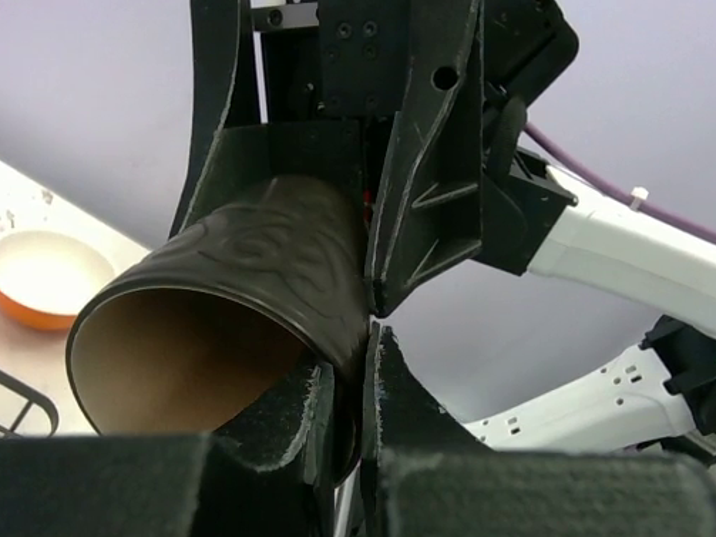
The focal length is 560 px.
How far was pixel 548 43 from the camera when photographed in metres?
0.267

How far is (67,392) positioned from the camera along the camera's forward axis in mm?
503

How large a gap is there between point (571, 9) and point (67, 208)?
0.619m

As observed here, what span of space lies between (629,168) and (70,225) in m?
0.662

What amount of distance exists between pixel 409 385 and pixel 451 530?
6.8 cm

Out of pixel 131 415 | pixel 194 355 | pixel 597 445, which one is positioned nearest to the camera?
pixel 131 415

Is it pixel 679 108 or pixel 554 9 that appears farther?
pixel 679 108

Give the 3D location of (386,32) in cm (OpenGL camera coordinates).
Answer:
(1.1, 8.7, -20.3)

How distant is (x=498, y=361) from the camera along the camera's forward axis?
30.81 inches

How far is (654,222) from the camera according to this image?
1.109 feet

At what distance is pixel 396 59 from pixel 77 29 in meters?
0.594

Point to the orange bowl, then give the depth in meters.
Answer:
(43, 278), 0.557 meters

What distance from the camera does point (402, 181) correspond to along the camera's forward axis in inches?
6.54

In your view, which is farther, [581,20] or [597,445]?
[581,20]

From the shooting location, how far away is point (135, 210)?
747 millimetres

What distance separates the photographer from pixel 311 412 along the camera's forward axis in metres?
0.092

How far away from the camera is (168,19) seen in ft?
2.079

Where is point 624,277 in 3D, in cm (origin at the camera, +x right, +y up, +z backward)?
(16.6, -0.5, -33.8)
